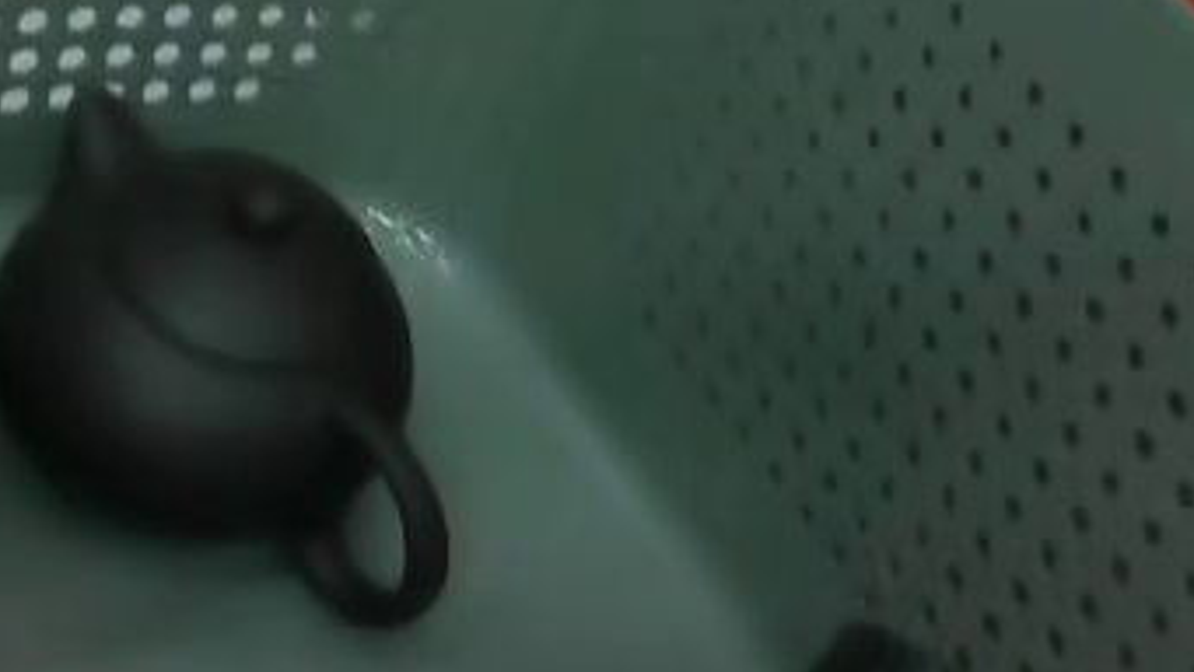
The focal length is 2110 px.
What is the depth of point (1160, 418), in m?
0.334
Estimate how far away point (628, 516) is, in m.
0.436
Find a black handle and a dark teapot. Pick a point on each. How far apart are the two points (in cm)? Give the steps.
Black handle: at (372, 603), depth ~ 38.4 cm
Dark teapot: at (201, 365), depth ~ 37.0 cm
Gap in the image plane ~ 5.4 cm
Depth gap = 38.4 - 37.0 = 1.4 cm
Total distance = sqrt(gap in the image plane**2 + depth gap**2) = sqrt(5.4**2 + 1.4**2) = 5.6 cm
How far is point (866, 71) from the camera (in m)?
0.375
